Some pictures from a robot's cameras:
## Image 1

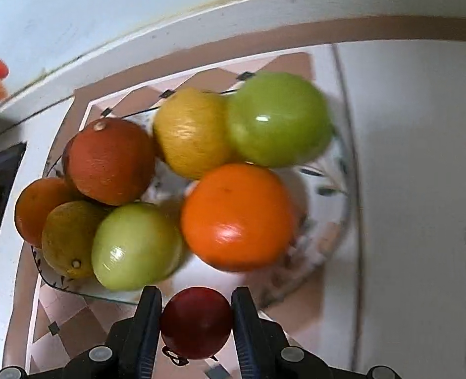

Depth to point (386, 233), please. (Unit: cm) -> about 17.0 cm
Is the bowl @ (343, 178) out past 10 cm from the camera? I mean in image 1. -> yes
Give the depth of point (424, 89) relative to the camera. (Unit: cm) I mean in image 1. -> about 19.7 cm
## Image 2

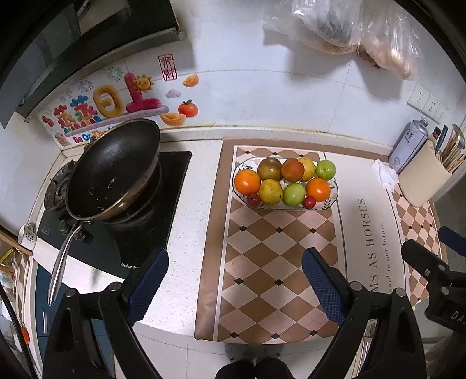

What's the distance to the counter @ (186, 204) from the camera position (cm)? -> about 44.2 cm
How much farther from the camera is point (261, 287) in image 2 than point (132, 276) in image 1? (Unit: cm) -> 16.8 cm
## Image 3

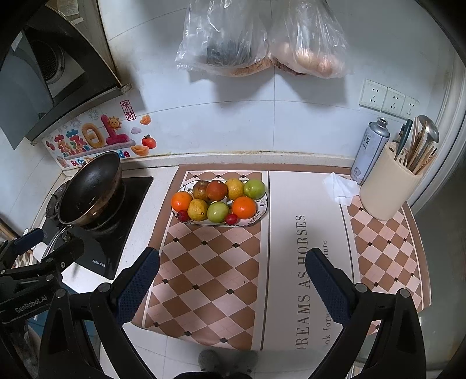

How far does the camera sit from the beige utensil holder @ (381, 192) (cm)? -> about 37.3 cm
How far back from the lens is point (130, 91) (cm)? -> about 42.5 cm
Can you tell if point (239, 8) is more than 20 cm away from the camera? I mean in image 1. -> yes
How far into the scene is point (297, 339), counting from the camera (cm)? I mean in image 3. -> about 28.4 cm
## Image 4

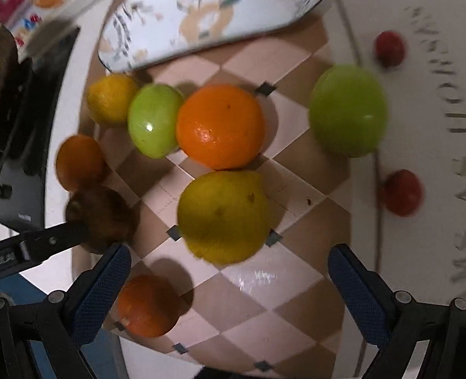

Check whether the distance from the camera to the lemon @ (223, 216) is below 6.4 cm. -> no
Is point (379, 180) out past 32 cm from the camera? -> no
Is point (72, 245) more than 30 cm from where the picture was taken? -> no
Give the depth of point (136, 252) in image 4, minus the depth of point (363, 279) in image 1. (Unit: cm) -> 4.8 cm
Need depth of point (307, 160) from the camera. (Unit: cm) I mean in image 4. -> about 16.7 cm
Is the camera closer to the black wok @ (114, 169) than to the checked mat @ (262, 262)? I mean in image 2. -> no
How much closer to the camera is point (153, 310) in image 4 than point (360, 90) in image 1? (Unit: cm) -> 5.5 cm
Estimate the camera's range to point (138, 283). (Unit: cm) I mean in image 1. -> about 16.8 cm
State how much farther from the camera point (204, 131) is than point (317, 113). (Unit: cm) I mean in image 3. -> about 10.7 cm
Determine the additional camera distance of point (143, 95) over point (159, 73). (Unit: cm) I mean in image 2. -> about 5.9 cm
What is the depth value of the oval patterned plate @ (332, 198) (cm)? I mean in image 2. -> about 40.2 cm
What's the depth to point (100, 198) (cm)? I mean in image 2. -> about 38.6 cm
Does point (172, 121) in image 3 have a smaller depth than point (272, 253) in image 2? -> no
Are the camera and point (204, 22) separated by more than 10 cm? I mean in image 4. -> yes
